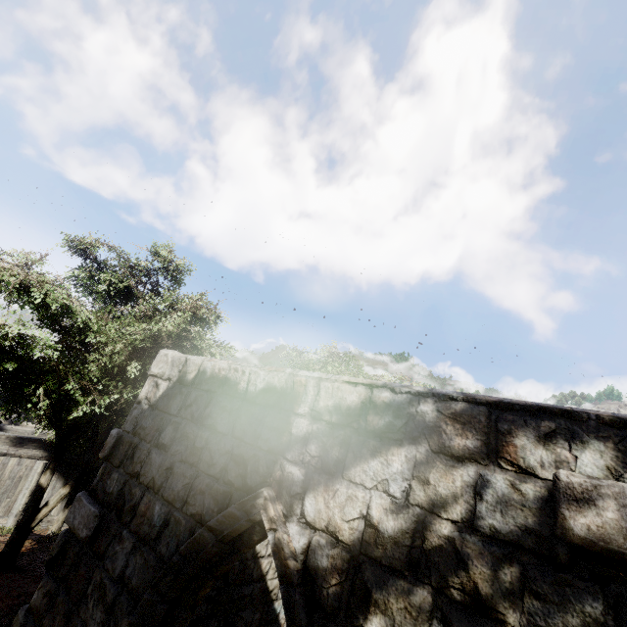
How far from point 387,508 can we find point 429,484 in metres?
0.37

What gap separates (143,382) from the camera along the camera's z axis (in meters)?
8.04

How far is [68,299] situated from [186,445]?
5.56 metres

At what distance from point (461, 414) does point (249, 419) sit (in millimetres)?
2161

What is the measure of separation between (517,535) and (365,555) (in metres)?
1.02

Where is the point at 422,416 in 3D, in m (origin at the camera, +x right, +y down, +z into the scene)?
(0.89, 0.84, 2.56)

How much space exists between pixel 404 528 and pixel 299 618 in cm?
97

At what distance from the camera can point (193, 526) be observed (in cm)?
314

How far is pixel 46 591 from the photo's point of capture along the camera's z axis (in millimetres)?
3719

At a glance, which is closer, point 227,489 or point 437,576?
point 437,576

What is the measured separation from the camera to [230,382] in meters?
3.90

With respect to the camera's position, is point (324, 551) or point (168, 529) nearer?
point (324, 551)

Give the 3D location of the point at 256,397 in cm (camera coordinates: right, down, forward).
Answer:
(-65, 95, 357)

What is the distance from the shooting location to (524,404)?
2266 millimetres

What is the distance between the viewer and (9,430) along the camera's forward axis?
14.9 metres

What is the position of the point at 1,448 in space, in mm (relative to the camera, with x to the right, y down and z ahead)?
(-13017, 5620, 13078)

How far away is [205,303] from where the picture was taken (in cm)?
1181

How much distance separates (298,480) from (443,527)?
1233 millimetres

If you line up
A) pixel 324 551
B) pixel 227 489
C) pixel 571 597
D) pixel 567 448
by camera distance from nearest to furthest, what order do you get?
pixel 571 597, pixel 567 448, pixel 324 551, pixel 227 489

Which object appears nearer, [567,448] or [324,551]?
[567,448]

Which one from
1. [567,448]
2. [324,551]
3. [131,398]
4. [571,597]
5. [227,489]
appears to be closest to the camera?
[571,597]

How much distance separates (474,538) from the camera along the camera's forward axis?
2.03 meters

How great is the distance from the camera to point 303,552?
2.51 m
